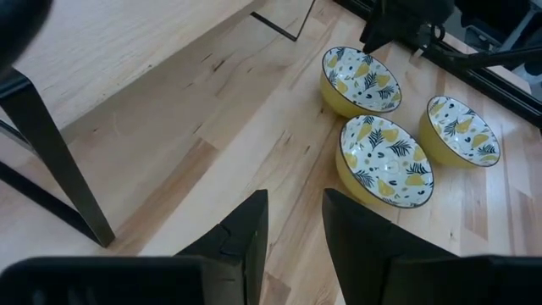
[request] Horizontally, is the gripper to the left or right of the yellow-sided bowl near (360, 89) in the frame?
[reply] left
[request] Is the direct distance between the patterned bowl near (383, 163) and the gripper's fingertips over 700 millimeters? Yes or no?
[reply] no
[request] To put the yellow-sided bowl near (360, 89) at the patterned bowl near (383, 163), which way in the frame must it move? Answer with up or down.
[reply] down
